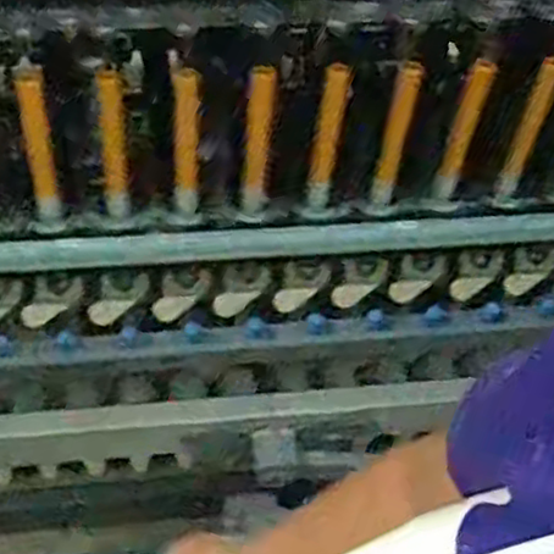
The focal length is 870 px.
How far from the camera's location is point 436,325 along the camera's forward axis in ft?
3.270

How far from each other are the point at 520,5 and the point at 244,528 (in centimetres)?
86.1

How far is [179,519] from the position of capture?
1.368m

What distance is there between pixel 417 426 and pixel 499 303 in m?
0.232

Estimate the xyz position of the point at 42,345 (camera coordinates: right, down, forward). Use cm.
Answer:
(-25.8, 7.6, 94.1)

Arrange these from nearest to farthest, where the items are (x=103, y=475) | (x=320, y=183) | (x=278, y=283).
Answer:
(x=320, y=183)
(x=278, y=283)
(x=103, y=475)

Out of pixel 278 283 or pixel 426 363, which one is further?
pixel 426 363

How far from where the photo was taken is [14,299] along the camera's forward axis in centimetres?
92.2

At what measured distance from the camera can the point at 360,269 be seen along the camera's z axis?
982 millimetres

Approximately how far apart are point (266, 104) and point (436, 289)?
12.37 inches

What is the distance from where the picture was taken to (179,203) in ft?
2.886

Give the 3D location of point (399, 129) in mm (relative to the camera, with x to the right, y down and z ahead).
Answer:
(124, -149, 880)

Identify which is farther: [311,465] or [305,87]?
[311,465]

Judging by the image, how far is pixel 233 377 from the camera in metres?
1.120

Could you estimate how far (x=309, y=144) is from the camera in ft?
2.788

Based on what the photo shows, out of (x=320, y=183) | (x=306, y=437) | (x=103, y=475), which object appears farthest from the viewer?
(x=103, y=475)

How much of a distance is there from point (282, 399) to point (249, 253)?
290mm

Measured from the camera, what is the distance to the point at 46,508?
1.358 meters

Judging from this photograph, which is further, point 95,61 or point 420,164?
point 420,164

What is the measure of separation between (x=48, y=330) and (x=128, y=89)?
290 mm

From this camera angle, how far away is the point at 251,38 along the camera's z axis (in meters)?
0.777

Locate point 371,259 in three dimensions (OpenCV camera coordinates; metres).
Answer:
(0.106, -0.020, 0.977)

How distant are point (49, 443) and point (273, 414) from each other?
28.6 cm
